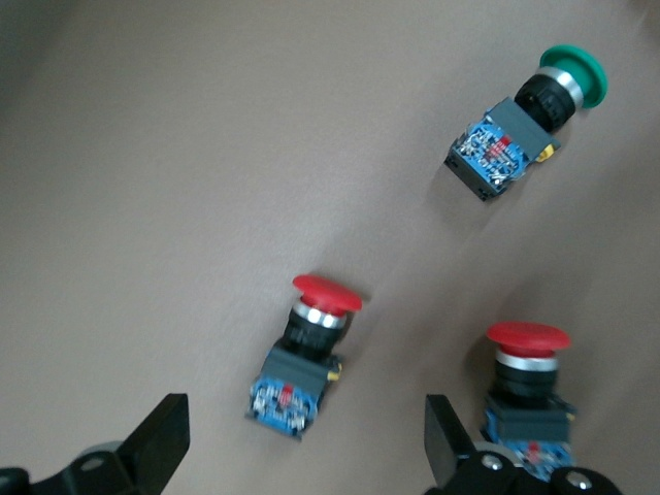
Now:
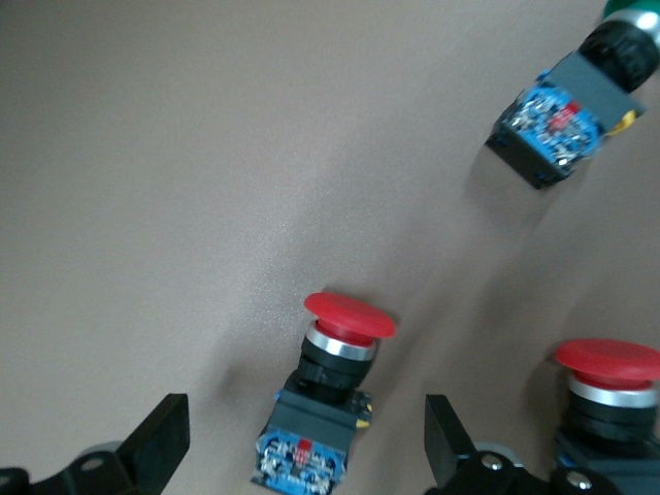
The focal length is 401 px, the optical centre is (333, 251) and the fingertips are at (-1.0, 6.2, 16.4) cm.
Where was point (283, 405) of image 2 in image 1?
[272, 359]
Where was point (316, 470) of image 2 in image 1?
[295, 410]
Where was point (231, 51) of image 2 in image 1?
[244, 77]
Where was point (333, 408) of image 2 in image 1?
[311, 363]
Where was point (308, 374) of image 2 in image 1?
[292, 336]
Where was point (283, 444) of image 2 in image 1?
[270, 389]
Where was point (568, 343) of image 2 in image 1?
[497, 324]
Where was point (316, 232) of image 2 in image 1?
[305, 227]
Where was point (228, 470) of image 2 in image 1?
[227, 410]
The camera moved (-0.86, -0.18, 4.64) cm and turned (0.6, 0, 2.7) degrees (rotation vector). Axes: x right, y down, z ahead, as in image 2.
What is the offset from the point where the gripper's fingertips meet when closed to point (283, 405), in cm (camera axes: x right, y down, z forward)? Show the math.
Match in image 1: (272, 359)
Lens distortion: small
Without the rotation = (272, 359) rotated by (-0.6, 0, -2.7) degrees = (277, 366)
Disparity in y = 366 − 405 = -39 px
Pixels from centre = 366 − 251 = 115 px
Depth = (focal length × move down − pixels from centre × move ahead) ÷ disparity = (401 × (-0.18) − 115 × 4.64) ÷ (-39) = (-72.18 − 533.6) ÷ (-39) = -605.78 ÷ (-39) = 15.5 cm
Right of the camera = (x − centre x) × depth ÷ focal length = (283 − 333) × 15.5 ÷ 401 = -1.9 cm
Down from the camera = (y − centre y) × depth ÷ focal length = (405 − 251) × 15.5 ÷ 401 = 6.0 cm
From the fingertips = (right, down, depth) − fingertips = (-1.9, 6.0, 15.5) − (-1.0, 6.2, 16.4) = (-0.9, -0.2, -0.9) cm
Would the fingertips close on that exact spot? yes
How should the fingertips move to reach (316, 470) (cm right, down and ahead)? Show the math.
Match in image 1: (295, 410)
Lens distortion: small
Without the rotation = (295, 410) rotated by (-0.6, 0, -2.7) degrees = (303, 417)
Disparity in y = 417 − 470 = -53 px
Pixels from centre = 417 − 251 = 166 px
Depth = (focal length × move down − pixels from centre × move ahead) ÷ disparity = (401 × (-0.18) − 166 × 4.64) ÷ (-53) = (-72.18 − 770.24) ÷ (-53) = -842.42 ÷ (-53) = 15.9 cm
Right of the camera = (x − centre x) × depth ÷ focal length = (316 − 333) × 15.9 ÷ 401 = -0.7 cm
Down from the camera = (y − centre y) × depth ÷ focal length = (470 − 251) × 15.9 ÷ 401 = 8.7 cm
From the fingertips = (right, down, depth) − fingertips = (-0.7, 8.7, 15.9) − (-1.0, 6.2, 16.4) = (0.3, 2.5, -0.5) cm
Would the fingertips close on that exact spot? no
